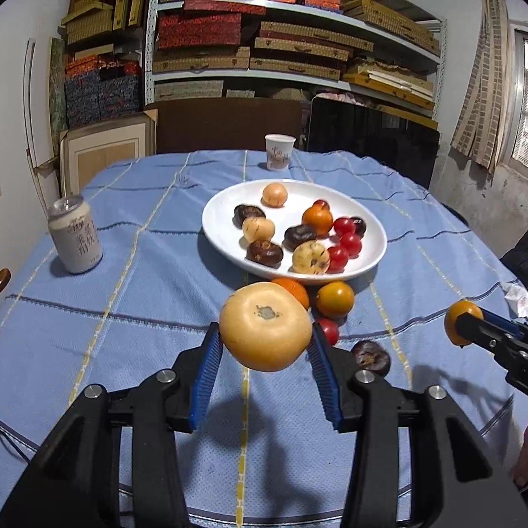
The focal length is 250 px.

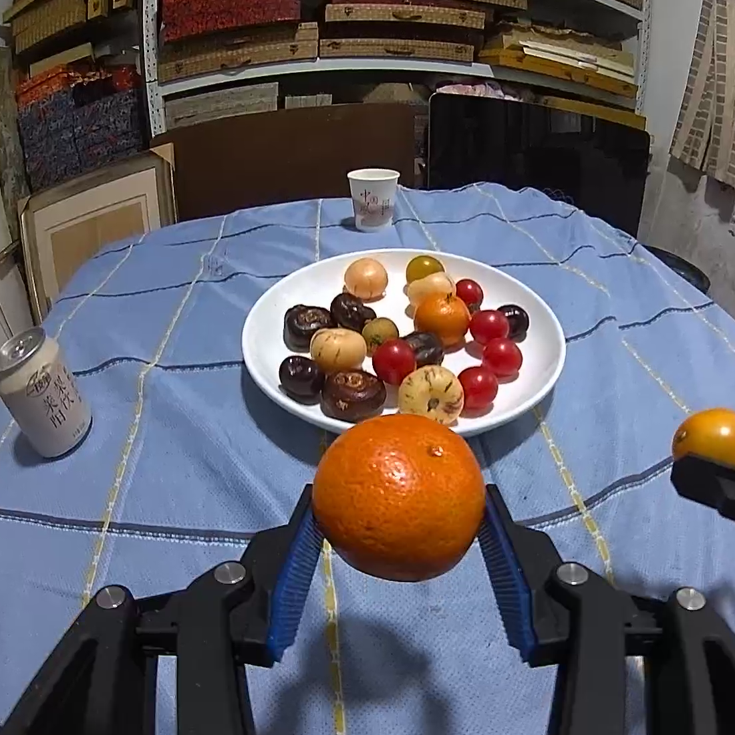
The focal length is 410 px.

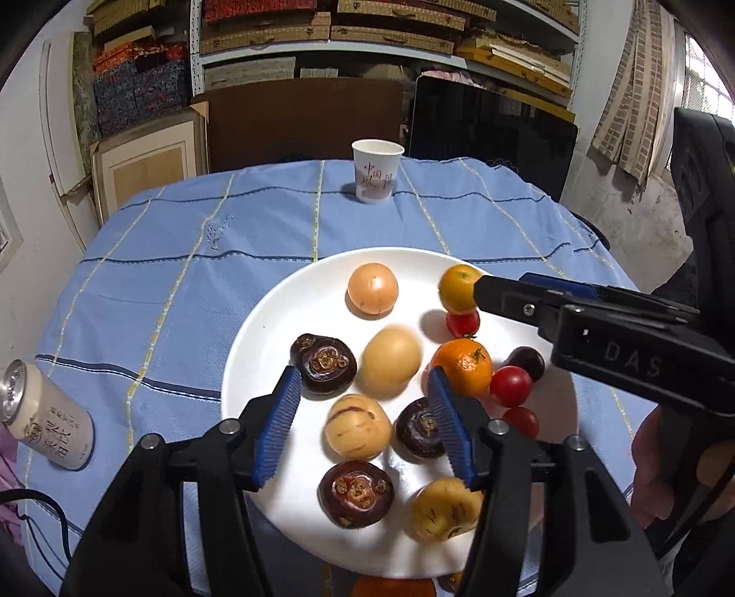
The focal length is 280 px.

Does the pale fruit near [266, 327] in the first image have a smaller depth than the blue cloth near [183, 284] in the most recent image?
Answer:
Yes.
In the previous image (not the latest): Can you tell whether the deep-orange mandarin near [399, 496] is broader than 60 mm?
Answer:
No.
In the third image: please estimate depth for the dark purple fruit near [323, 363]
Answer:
181 mm.
